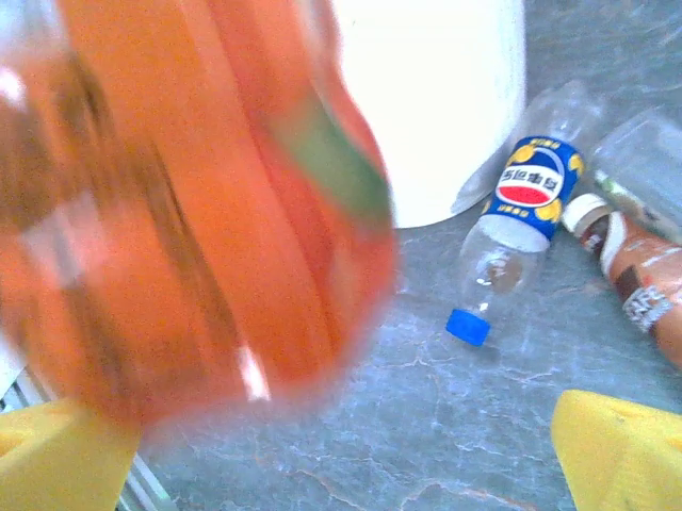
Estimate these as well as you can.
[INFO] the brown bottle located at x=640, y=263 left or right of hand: right
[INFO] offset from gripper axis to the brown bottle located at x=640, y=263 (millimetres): right by 194, down by 53
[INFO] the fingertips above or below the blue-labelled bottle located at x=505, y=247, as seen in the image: below
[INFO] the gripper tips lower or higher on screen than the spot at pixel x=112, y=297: lower
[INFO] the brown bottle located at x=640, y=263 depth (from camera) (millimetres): 271
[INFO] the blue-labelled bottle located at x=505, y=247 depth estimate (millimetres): 319
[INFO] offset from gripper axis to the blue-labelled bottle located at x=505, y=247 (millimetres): right by 123, down by 64
